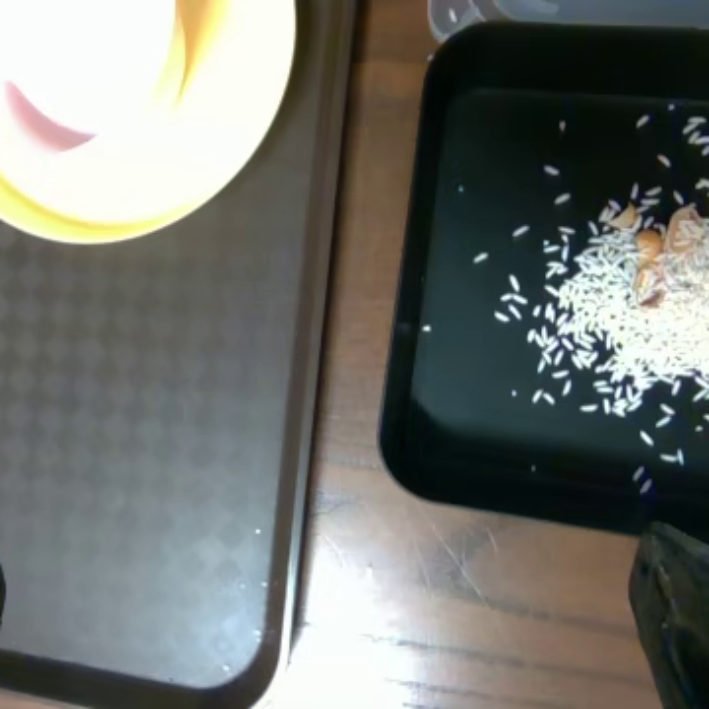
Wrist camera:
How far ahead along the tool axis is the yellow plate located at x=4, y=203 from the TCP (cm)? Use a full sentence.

Along the tool axis, the yellow plate located at x=4, y=203 sits beyond the tool tip by 23 centimeters.

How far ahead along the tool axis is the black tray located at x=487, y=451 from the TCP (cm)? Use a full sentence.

Along the tool axis, the black tray located at x=487, y=451 sits beyond the tool tip by 17 centimeters.

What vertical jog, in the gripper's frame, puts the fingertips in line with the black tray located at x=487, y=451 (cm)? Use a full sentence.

The gripper's vertical error to the black tray located at x=487, y=451, expressed in its own frame, is 9 centimeters down.

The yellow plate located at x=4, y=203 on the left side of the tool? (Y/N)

Y

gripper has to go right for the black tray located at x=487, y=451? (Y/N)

Y

